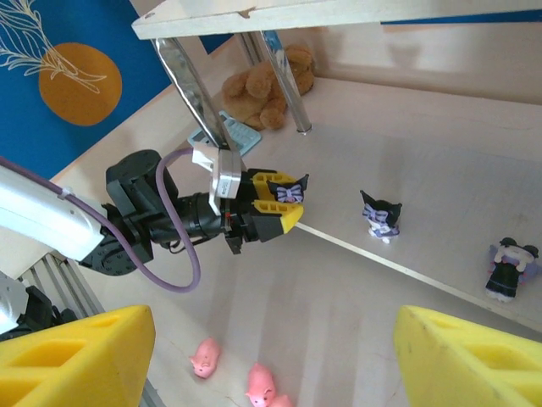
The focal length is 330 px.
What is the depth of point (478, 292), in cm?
32.8
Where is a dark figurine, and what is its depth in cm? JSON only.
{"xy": [286, 192], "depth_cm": 41.5}
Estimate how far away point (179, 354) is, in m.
0.47
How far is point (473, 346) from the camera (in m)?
0.07
